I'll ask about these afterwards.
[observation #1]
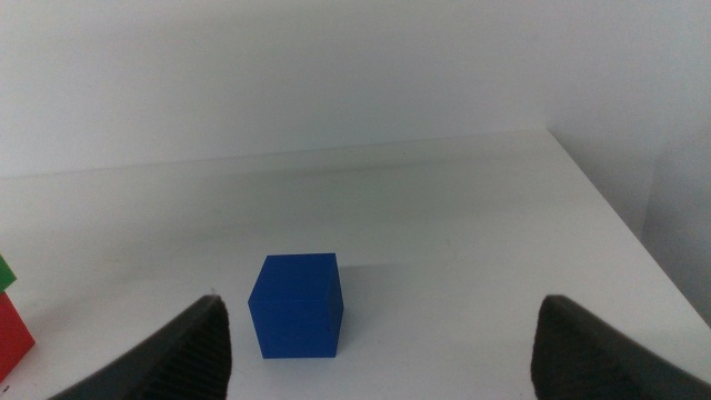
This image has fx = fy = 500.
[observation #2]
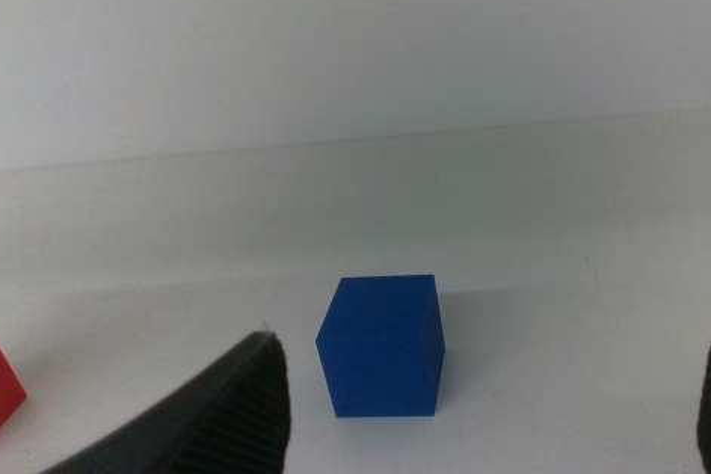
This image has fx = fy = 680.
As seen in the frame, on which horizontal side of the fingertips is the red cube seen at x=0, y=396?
left
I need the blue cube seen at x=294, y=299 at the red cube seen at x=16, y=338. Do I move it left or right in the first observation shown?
left
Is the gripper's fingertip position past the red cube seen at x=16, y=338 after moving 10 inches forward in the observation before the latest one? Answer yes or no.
yes
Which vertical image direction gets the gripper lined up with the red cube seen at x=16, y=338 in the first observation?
down
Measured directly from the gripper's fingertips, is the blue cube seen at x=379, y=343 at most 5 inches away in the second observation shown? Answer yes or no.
no
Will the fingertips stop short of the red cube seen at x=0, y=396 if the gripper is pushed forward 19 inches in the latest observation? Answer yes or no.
no
